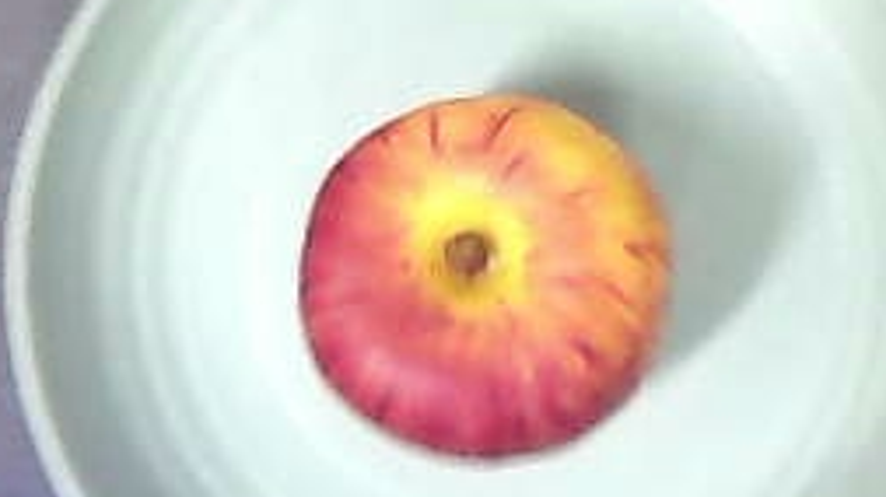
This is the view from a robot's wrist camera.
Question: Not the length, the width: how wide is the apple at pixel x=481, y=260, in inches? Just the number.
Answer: 2.5

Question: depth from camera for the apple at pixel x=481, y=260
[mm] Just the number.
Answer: 274

